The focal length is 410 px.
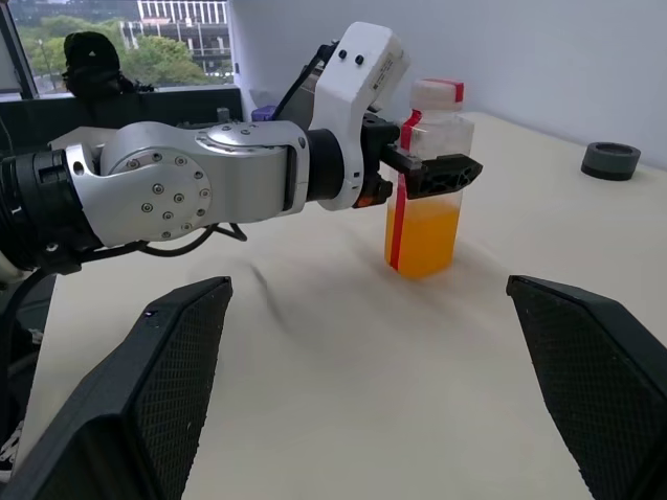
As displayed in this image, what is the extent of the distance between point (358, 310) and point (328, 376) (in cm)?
7.5

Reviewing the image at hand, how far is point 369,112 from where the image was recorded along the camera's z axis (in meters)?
0.306

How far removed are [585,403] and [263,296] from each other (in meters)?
0.304

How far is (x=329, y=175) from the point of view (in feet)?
0.925

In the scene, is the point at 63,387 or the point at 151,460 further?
the point at 63,387

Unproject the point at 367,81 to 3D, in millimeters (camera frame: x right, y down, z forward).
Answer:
(21, -106, 259)

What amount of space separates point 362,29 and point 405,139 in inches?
3.20

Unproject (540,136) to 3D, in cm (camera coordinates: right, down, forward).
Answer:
(38.6, -21.1, 76.9)

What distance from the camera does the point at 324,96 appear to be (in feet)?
0.921

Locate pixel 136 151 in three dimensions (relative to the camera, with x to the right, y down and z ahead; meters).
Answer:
(-0.106, -0.053, 0.220)

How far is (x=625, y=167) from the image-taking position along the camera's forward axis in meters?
0.557

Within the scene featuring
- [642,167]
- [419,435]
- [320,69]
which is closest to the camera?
[419,435]

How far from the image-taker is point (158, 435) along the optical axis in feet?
0.208

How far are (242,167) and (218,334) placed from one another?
167 mm

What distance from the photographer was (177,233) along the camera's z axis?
25.0 cm

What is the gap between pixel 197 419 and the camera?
0.078 m

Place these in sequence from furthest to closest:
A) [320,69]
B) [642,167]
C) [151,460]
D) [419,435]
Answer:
[642,167] → [320,69] → [419,435] → [151,460]

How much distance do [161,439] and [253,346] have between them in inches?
9.81

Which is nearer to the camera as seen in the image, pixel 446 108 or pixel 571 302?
pixel 571 302

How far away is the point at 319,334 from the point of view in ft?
1.048

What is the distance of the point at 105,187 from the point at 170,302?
6.80 inches

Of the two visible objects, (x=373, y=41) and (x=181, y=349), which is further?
(x=373, y=41)

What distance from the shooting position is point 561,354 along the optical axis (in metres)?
0.082
